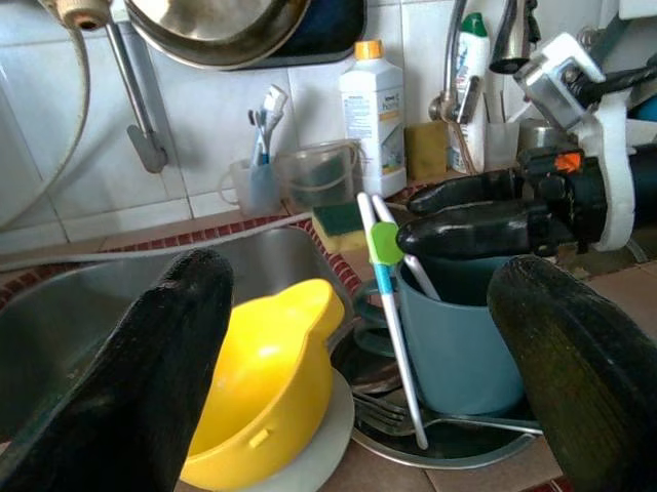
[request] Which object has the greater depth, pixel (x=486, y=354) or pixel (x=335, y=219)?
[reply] Pixel (x=335, y=219).
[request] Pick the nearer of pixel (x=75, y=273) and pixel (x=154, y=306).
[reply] Pixel (x=154, y=306).
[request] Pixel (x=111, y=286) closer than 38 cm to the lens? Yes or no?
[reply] No.
